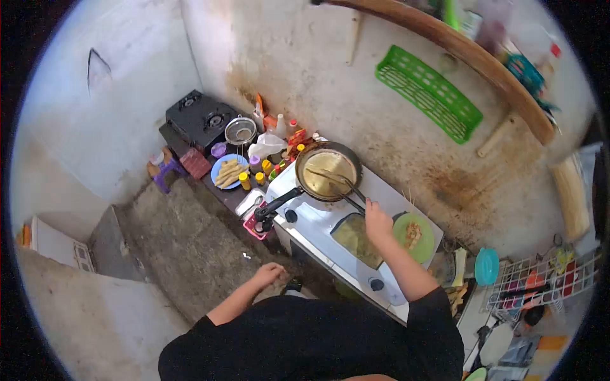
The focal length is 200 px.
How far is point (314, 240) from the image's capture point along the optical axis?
0.72 metres

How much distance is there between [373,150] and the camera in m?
0.76

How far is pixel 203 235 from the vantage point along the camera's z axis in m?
1.37

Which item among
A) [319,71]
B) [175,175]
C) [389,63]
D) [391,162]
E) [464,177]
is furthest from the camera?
[175,175]

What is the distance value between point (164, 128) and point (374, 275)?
6.182 feet

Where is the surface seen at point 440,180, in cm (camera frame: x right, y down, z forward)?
(49.4, -5.5, 61.5)

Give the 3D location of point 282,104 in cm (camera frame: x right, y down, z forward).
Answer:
(-14.1, -47.7, 94.1)

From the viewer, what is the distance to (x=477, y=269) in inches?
20.69

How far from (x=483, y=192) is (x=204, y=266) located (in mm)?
1699

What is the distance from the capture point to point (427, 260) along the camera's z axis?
628 mm

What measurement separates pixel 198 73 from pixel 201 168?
3.091 ft

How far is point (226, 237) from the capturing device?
136.9 centimetres

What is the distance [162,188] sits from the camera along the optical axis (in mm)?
1482

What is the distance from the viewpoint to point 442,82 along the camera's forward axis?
1.217 ft

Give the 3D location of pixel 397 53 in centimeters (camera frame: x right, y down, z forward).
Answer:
(24.2, -39.1, 38.8)

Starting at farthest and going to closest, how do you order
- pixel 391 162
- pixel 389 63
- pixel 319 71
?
1. pixel 391 162
2. pixel 319 71
3. pixel 389 63

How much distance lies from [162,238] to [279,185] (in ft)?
4.41

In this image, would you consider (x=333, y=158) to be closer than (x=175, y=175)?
Yes

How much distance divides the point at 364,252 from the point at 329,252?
0.428 ft

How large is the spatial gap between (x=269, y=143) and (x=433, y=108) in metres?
0.82

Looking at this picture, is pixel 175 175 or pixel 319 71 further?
pixel 175 175

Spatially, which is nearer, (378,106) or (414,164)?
(378,106)

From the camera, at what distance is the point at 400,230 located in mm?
681
